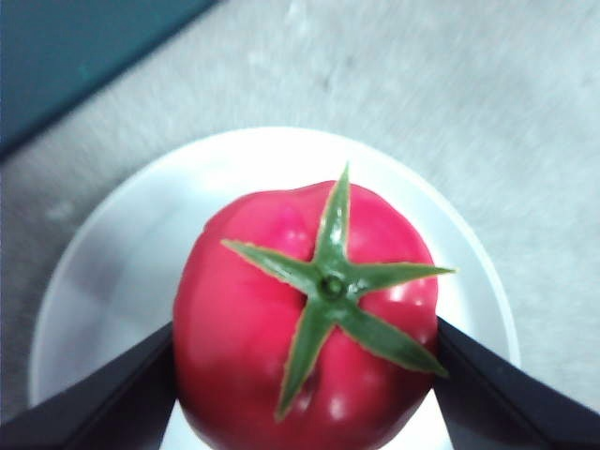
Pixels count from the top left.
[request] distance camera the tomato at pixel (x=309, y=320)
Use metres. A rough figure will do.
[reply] Approximately 0.10 m
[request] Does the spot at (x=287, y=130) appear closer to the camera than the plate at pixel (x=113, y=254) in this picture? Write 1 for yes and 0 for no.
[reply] 0
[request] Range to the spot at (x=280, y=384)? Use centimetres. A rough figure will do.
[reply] Approximately 10 cm
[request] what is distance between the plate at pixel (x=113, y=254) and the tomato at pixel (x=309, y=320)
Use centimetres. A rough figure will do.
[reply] Approximately 11 cm
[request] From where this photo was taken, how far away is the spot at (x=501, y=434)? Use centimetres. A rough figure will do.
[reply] Approximately 8 cm
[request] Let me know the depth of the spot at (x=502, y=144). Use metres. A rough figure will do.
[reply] Approximately 0.25 m
